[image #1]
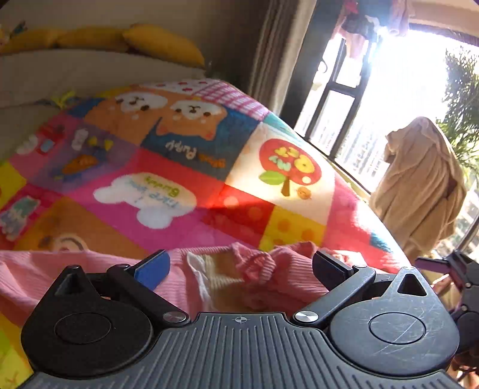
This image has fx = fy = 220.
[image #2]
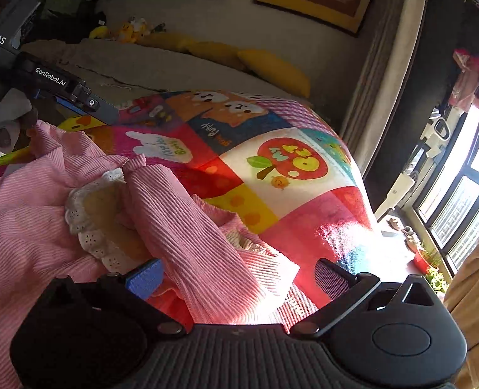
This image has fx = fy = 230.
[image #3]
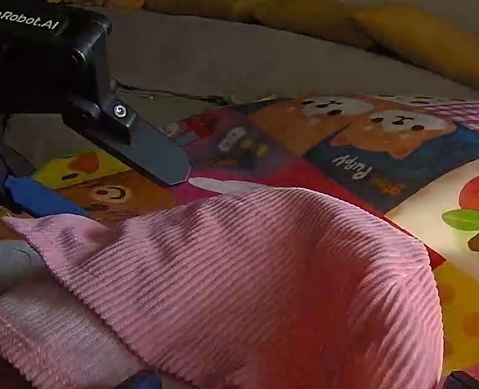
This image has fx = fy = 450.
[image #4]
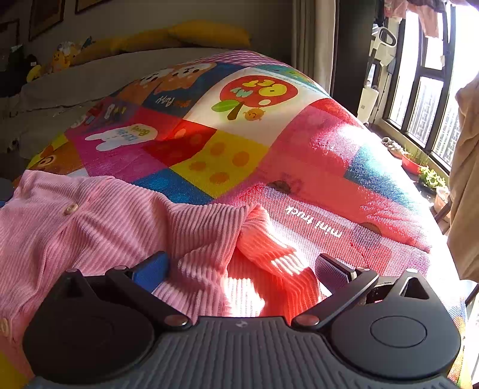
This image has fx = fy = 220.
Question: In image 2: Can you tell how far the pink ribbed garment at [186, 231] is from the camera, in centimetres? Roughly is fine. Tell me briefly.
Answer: I'd say 19 cm.

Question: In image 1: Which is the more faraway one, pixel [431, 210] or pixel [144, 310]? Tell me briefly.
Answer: I'd go with pixel [431, 210].

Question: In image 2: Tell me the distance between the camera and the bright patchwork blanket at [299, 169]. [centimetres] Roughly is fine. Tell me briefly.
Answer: That's 39 cm.

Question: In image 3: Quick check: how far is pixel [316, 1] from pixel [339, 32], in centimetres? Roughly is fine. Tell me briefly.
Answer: Straight line: 15 cm.

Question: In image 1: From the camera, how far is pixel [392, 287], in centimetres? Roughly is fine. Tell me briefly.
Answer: It's about 7 cm away.

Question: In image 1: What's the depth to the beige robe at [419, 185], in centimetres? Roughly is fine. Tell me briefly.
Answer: Somewhere near 72 cm.

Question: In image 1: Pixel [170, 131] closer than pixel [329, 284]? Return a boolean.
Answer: False

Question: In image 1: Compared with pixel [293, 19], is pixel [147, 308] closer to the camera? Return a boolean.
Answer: True

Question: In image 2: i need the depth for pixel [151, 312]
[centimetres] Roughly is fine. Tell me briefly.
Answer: About 6 cm.

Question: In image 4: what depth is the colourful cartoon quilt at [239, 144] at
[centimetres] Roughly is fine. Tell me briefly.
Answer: Close to 29 cm.

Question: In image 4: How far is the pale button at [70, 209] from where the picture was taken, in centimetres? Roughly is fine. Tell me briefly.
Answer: 14 cm or so.

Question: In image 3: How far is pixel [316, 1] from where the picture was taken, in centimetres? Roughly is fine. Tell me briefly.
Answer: Somewhere near 133 cm.

